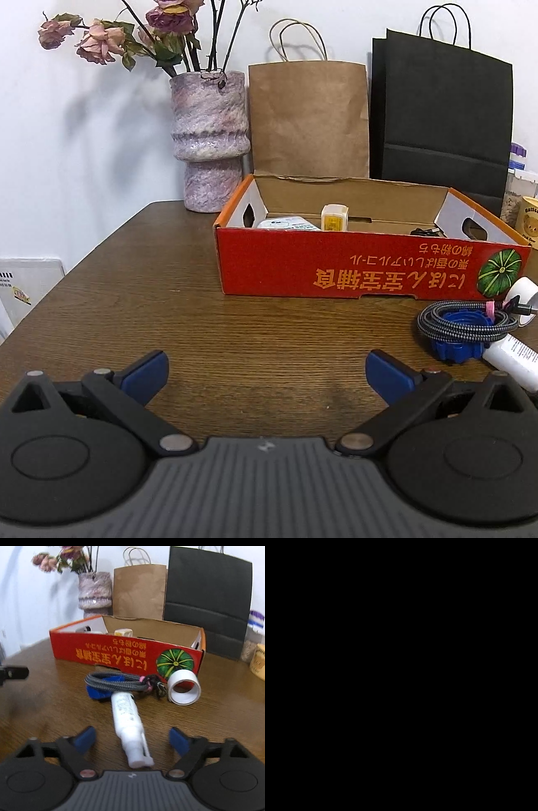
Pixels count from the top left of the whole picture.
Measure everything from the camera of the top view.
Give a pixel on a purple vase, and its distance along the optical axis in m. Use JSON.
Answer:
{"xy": [210, 140], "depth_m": 0.443}

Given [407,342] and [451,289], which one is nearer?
[407,342]

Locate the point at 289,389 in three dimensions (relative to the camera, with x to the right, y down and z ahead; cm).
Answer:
(1.3, 8.0, 19.5)

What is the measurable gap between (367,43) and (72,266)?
884 mm

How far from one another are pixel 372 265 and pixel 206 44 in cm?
51.3

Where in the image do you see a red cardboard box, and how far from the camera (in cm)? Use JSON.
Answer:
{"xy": [368, 264], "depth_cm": 26.3}

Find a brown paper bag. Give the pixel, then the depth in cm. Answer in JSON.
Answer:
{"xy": [308, 120], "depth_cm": 47.1}

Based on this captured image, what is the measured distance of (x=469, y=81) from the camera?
0.360m

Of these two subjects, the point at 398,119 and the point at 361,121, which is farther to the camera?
the point at 361,121

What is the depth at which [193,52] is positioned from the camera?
1.256ft

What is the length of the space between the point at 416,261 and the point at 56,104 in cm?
78.5

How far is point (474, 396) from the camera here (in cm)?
7.1

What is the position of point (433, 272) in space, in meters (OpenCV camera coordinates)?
(0.155, 0.002, 0.262)

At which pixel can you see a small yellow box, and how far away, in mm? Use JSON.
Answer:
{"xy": [334, 217], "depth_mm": 382}

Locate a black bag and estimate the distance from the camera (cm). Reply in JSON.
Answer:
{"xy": [441, 115], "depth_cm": 39.9}

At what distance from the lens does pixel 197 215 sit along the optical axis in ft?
1.678

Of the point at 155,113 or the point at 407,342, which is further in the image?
the point at 155,113

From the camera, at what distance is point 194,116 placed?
0.424 meters

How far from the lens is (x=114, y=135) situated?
0.563 metres

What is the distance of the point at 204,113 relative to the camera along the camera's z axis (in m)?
0.421

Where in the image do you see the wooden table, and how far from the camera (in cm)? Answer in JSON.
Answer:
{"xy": [186, 323], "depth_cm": 25.9}

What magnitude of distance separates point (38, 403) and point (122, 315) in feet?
0.678

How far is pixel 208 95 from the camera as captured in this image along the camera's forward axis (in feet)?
1.340
